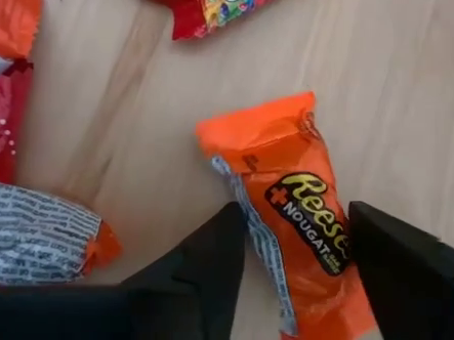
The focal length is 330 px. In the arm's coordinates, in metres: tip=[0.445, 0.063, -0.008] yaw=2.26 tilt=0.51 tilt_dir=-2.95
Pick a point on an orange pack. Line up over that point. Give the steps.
Orange pack: pixel (262, 144)
Where the gripper would land: (296, 213)
Offset right in the image: about -0.018 m
Offset up in the image: about 0.020 m
Image right, in the arm's axes = (cos(yaw), sin(yaw)) = (cos(2.26), sin(2.26)) = (-0.636, 0.772)
Image up, in the arm's axes = (-sin(yaw), cos(yaw)) = (-0.772, -0.636)
Move = offset right * image right + offset up * image up = -0.018 * (-0.636, 0.772) + 0.020 * (-0.772, -0.636) = (-0.004, -0.027) m
New position = tip + move = (0.445, 0.063) + (-0.004, -0.027) = (0.441, 0.036) m
Distance to move = sqrt((-0.004)^2 + (-0.027)^2) = 0.027 m
Lined up to begin with (within 0.02 m)? 0.027 >= 0.02, so no
